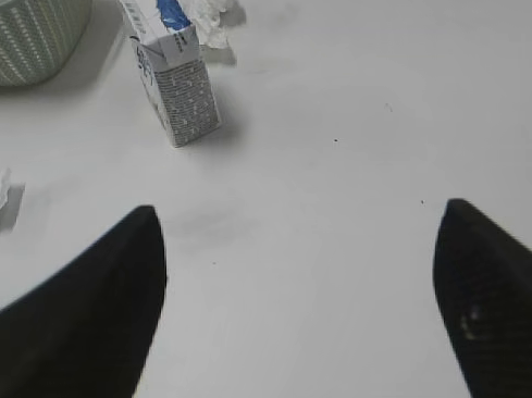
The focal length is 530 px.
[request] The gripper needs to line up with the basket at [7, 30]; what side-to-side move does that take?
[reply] left: 8.2in
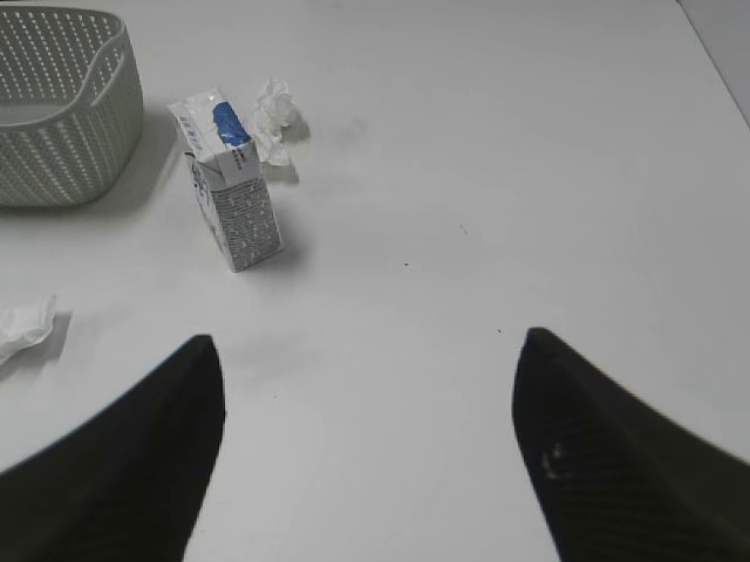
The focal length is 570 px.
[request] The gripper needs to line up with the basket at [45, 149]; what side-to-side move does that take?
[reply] left: 8.4in
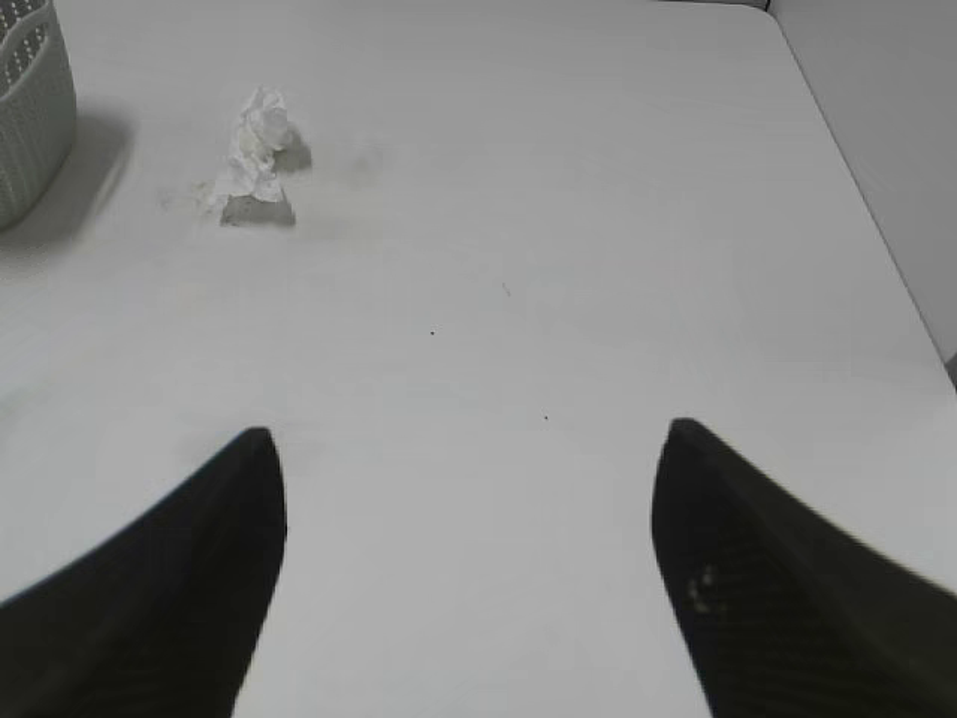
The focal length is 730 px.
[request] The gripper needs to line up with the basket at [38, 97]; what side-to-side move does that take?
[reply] left: 9.4in
